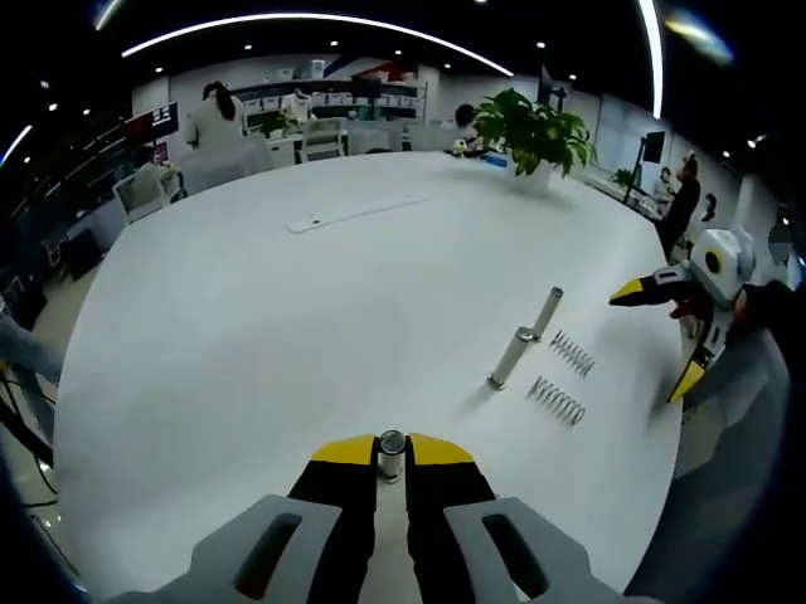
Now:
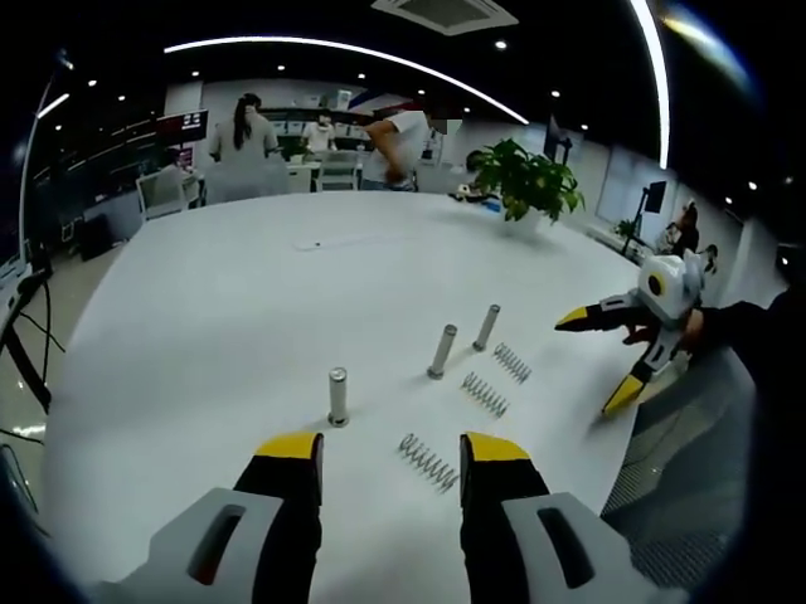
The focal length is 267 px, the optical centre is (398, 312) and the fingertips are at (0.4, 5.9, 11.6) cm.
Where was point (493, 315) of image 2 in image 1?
[554, 300]
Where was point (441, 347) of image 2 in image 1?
[509, 354]
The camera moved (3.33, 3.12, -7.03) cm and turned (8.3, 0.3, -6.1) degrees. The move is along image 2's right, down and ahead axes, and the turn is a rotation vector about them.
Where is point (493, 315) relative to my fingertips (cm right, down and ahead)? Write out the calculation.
In image 1: (554, 300)
Lens distortion: too large to triangulate
Estimated depth: about 27.4 cm
Right of the camera: about 10.2 cm
Down from the camera: about 0.3 cm
From the fingertips = (right, down, depth) - fingertips = (10.2, 0.3, 27.4) - (0.4, 5.9, 11.6) = (9.8, -5.6, 15.8) cm
Is that point where the fingertips would close? no
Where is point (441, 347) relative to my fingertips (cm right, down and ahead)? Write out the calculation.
In image 1: (509, 354)
Lens distortion: too large to triangulate
Estimated depth: about 23.8 cm
Right of the camera = (x - centre x) * depth / focal length = (441 - 398) * 23.8 / 267 = 3.8 cm
Down from the camera = (y - centre y) * depth / focal length = (347 - 312) * 23.8 / 267 = 3.1 cm
From the fingertips = (right, down, depth) - fingertips = (3.8, 3.1, 23.8) - (0.4, 5.9, 11.6) = (3.4, -2.8, 12.2) cm
Is that point where the fingertips would close? no
